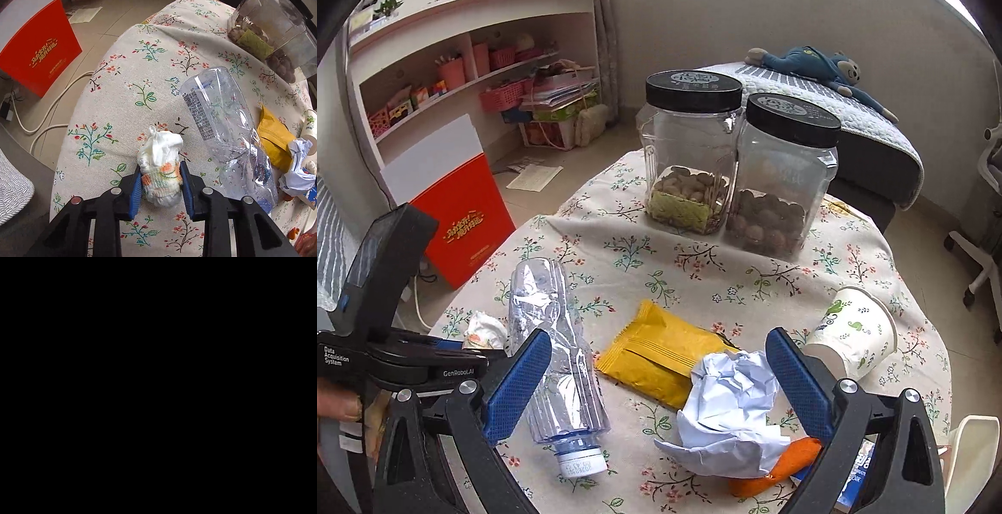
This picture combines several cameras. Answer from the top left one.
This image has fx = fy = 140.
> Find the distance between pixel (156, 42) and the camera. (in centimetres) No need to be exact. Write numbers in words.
Fifteen centimetres
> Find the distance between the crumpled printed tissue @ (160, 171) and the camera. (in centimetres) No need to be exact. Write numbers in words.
Nine centimetres
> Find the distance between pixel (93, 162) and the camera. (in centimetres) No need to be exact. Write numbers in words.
Twelve centimetres
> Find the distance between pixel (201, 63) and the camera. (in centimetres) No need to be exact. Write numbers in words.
Sixteen centimetres
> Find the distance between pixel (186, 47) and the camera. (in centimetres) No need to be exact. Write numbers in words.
Sixteen centimetres
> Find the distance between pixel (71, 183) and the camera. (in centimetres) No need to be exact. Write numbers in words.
Eleven centimetres
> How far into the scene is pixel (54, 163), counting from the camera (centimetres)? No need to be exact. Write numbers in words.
Thirty-four centimetres
